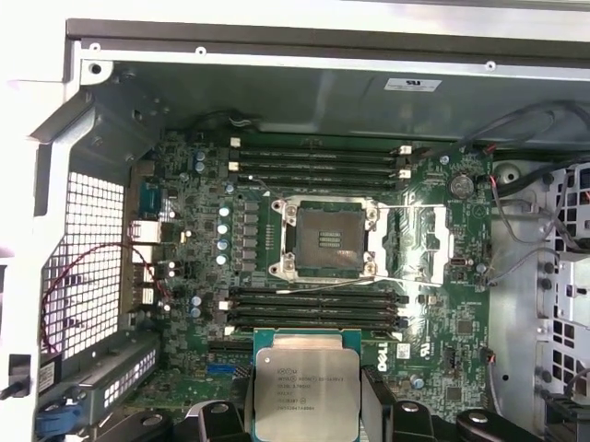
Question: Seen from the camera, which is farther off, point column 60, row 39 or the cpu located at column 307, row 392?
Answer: point column 60, row 39

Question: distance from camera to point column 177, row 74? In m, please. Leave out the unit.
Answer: 0.206

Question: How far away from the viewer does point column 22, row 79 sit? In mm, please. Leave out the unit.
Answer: 170

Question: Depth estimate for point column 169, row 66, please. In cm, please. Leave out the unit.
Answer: 17.7

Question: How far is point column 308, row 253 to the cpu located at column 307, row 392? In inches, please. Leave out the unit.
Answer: 7.0

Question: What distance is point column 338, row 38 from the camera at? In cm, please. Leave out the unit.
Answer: 17.1

